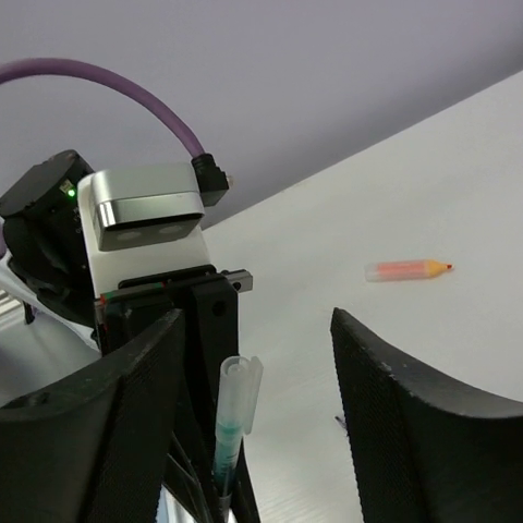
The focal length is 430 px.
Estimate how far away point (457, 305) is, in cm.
48.2
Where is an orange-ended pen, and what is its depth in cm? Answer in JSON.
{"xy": [414, 269], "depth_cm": 52.2}
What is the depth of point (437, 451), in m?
0.061
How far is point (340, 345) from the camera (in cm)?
13.4
